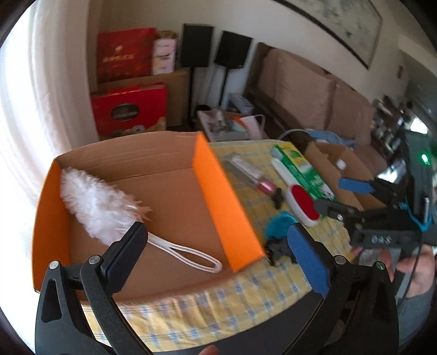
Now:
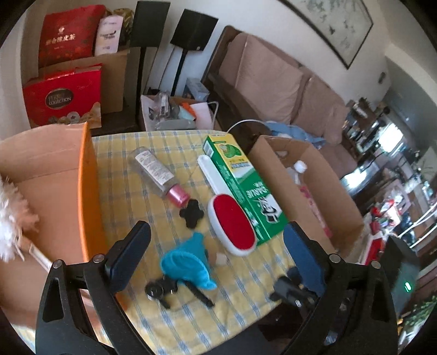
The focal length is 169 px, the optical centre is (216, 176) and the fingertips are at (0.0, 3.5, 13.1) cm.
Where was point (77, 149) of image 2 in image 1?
[188, 152]
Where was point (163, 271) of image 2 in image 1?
[268, 238]
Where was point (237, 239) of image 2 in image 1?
[310, 214]
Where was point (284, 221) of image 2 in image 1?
[336, 201]
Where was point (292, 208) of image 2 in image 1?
[340, 193]
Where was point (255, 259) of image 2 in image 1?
[320, 230]
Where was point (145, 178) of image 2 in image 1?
[240, 175]
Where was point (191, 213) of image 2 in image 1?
[277, 199]
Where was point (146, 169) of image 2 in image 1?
[242, 168]
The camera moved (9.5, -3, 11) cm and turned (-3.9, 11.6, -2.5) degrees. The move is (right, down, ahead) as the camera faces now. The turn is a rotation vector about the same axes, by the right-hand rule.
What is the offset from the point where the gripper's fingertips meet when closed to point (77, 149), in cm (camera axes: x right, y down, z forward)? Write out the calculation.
Same point in image 1: (188, 152)
Lens distortion: too large to triangulate
Depth ≈ 19.7 cm
Right of the camera ≈ -22.0 cm
Down from the camera ≈ -4.2 cm
From the fingertips = (right, down, depth) − fingertips = (-22.0, -4.2, 19.7) − (0.0, 3.5, 13.1) = (-22.0, -7.7, 6.6) cm
Between the fingers? no
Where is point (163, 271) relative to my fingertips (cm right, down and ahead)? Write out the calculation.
Same point in image 1: (268, 238)
Lens distortion: too large to triangulate
Depth ≈ 18.0 cm
Right of the camera ≈ -6.7 cm
Down from the camera ≈ 12.0 cm
From the fingertips = (right, down, depth) − fingertips = (-6.7, 12.0, 18.0) − (0.0, 3.5, 13.1) = (-6.7, 8.5, 4.9) cm
Between the fingers? no
